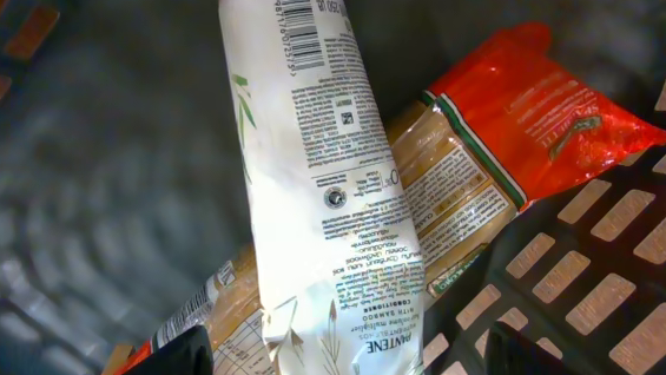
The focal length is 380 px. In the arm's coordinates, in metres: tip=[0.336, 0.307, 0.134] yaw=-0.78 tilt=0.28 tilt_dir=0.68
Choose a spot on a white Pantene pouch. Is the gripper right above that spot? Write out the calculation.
White Pantene pouch: at (338, 254)
Going straight down, the gripper lands at: (344, 273)
Error right in the picture ~ -0.002 m
Error up in the picture ~ 0.008 m
Picture right, in the arm's axes = (cos(yaw), sin(yaw)) = (cos(-0.78), sin(-0.78)) = (0.711, -0.703)
Picture up, in the arm's axes = (-sin(yaw), cos(yaw)) = (0.703, 0.711)
Move = error right * picture right + error up * picture up = -0.002 * (0.711, -0.703) + 0.008 * (0.703, 0.711) = (0.004, 0.007) m
Goal = tip + move = (0.336, 0.307) + (0.004, 0.007) = (0.340, 0.314) m
Distance to move = sqrt(0.004**2 + 0.007**2) = 0.008 m
Lined up (within 0.02 m)? 0.008 < 0.02, so yes
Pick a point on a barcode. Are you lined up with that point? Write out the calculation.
Barcode: at (298, 21)
Going straight down, the gripper lands at: (344, 273)
Error right in the picture ~ -0.016 m
Error up in the picture ~ 0.091 m
Picture right, in the arm's axes = (cos(yaw), sin(yaw)) = (cos(-0.78), sin(-0.78)) = (0.711, -0.703)
Picture up, in the arm's axes = (-sin(yaw), cos(yaw)) = (0.703, 0.711)
Move = error right * picture right + error up * picture up = -0.016 * (0.711, -0.703) + 0.091 * (0.703, 0.711) = (0.053, 0.076) m
Goal = tip + move = (0.336, 0.307) + (0.053, 0.076) = (0.389, 0.383) m
Distance to move = sqrt(0.053**2 + 0.076**2) = 0.093 m
Lined up (within 0.02 m)? 0.093 >= 0.02, so no
